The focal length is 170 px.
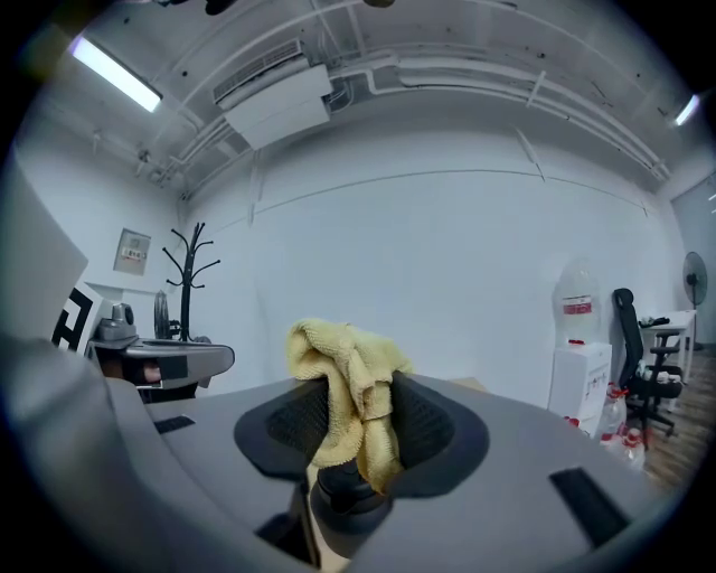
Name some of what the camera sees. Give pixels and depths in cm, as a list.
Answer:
- cloth (340, 349): 9.5 cm

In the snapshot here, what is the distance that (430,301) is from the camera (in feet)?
3.291

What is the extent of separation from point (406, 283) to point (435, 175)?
2.972 feet

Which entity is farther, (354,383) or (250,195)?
(250,195)

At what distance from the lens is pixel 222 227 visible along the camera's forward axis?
5.366 ft

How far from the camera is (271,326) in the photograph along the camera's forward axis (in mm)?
1241

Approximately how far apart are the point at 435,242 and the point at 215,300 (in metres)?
2.095

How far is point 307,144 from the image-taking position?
153.6 centimetres

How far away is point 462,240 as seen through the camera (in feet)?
3.312

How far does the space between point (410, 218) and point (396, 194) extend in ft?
0.792

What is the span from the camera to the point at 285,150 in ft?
5.278

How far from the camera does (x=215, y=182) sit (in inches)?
75.96

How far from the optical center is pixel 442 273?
3.320 feet

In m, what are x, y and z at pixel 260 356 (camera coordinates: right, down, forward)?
(-0.814, 0.550, 1.222)

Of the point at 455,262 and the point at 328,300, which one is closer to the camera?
the point at 455,262

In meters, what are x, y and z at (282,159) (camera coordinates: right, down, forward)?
(-0.892, -1.486, 1.588)

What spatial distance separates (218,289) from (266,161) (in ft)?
5.284

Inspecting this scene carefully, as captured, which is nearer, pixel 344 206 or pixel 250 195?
pixel 344 206
